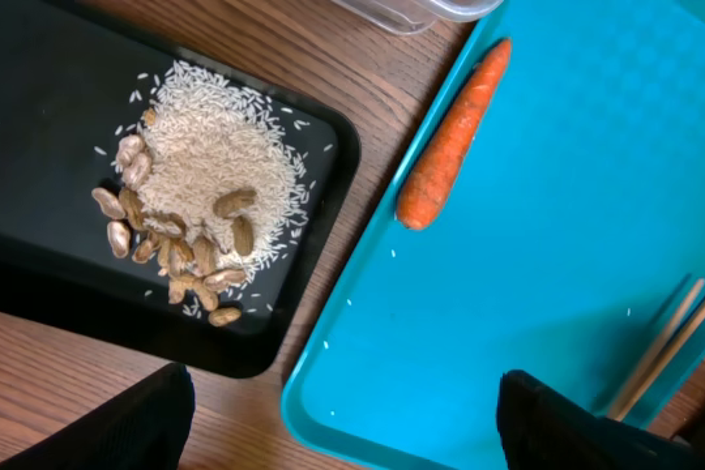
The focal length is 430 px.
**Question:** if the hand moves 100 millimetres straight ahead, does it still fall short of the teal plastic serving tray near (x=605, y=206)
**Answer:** yes

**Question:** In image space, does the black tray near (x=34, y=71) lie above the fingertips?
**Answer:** yes

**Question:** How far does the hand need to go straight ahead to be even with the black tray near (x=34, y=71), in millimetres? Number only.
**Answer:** 193

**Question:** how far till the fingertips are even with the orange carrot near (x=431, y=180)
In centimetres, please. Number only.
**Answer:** 18.4

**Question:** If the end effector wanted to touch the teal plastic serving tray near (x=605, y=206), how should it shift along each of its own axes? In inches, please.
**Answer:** right 7.4, down 1.7, forward 8.4

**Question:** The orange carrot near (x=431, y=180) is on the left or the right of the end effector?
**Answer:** right

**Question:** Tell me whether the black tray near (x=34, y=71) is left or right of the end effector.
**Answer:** left

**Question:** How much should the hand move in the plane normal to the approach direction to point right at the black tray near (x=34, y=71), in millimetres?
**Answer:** left 184, up 51

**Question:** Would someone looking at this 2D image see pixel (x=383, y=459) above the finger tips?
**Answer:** no

